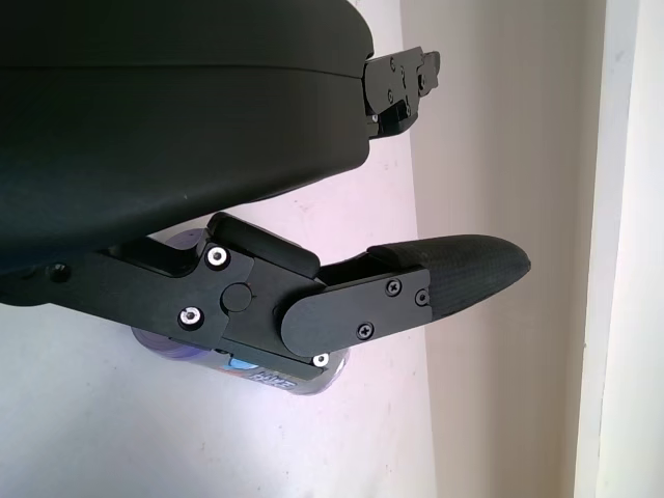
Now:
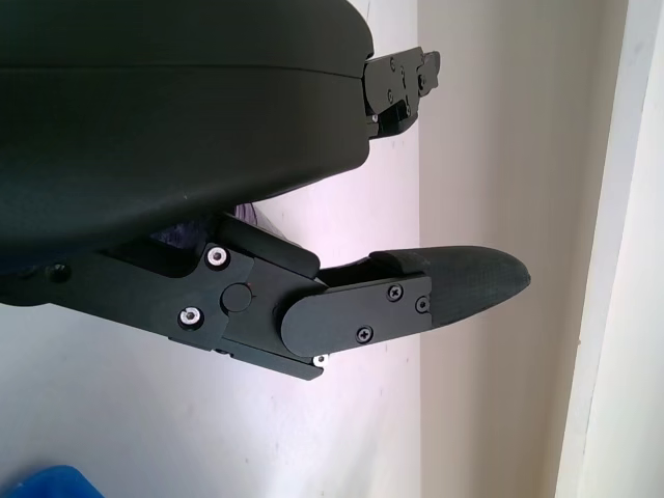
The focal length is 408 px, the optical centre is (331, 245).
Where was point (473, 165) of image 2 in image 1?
[467, 176]
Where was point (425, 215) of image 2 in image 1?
[424, 227]
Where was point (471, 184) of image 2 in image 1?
[466, 194]
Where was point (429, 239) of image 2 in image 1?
hidden
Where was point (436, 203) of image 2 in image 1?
[433, 215]
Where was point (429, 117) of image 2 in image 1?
[420, 132]
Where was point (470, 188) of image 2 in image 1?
[466, 198]
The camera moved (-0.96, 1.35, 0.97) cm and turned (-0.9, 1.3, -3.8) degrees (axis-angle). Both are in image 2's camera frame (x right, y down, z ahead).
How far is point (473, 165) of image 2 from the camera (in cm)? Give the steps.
In image 1: (467, 176)
Lens distortion: small
Corrected for the turn = (467, 176) rotated by (0.9, -1.3, 3.8) degrees = (462, 179)
Shift in y = 179 - 165 = 14 px
Pixels from centre = 179 - 245 = -66 px
Depth = (focal length × move down - pixels from centre × move ahead) / shift = (408 × 1.35 - (-66) × 0.97) / 14 = (550.8 - (-64.02)) / 14 = 614.82 / 14 = 43.9 cm
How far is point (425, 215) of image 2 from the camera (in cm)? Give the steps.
In image 1: (424, 227)
Lens distortion: small
Corrected for the turn = (424, 227) rotated by (0.9, -1.3, 3.8) degrees = (416, 227)
Shift in y = 227 - 215 = 12 px
Pixels from centre = 227 - 245 = -18 px
Depth = (focal length × move down - pixels from centre × move ahead) / shift = (408 × 1.35 - (-18) × 0.97) / 12 = (550.8 - (-17.46)) / 12 = 568.26 / 12 = 47.4 cm
